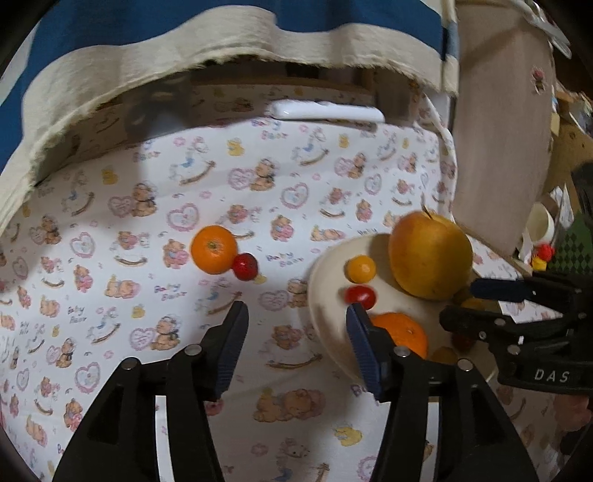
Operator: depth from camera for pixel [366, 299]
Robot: ~17.3 centimetres
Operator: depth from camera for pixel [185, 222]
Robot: ~22.5 centimetres
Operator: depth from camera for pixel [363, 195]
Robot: ~32.1 centimetres
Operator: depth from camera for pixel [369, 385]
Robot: ~7.2 centimetres
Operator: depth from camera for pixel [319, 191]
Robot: ~28.0 centimetres
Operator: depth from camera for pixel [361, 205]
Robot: ~32.5 centimetres
